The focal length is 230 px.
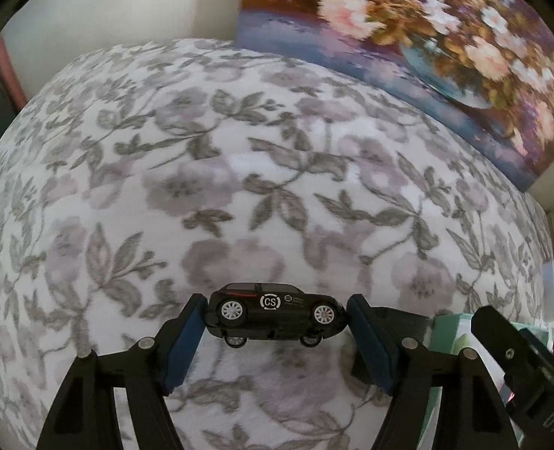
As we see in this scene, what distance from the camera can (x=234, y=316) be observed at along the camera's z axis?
0.095 meters

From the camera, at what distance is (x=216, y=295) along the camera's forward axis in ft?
0.330

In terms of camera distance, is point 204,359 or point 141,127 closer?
point 204,359

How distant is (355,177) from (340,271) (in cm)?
8.3

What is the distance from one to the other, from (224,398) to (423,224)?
0.695ft

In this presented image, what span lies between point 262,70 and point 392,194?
21.6 centimetres

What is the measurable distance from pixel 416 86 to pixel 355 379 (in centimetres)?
35.1

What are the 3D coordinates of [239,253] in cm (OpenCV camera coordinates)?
(-2.6, 1.9, 15.3)

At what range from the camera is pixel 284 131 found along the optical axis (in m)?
0.200

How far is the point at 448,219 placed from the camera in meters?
0.186

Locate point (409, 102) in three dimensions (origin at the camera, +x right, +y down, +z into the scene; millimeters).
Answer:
(191, -180, 259)

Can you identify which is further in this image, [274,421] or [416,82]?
[416,82]

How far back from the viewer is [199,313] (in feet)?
0.312

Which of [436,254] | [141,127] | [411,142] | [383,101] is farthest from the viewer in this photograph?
[383,101]

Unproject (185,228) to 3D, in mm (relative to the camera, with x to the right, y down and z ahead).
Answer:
(-65, 2, 156)

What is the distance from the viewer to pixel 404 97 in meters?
0.257

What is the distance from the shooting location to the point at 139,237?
0.149 meters

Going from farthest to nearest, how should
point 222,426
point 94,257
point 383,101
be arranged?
point 383,101 → point 94,257 → point 222,426

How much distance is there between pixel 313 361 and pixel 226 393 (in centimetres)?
6.0

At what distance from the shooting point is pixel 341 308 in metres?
0.103

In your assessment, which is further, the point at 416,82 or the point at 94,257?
the point at 416,82

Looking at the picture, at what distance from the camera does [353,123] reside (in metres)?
0.218

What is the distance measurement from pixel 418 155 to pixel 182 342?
27.0cm
